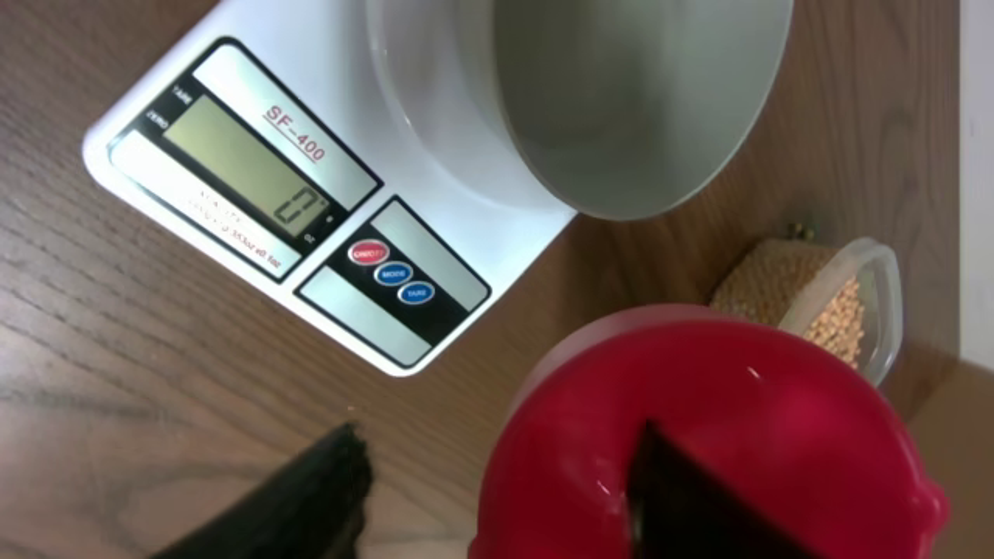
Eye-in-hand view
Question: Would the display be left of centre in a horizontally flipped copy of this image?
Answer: No

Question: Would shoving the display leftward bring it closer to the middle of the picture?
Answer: No

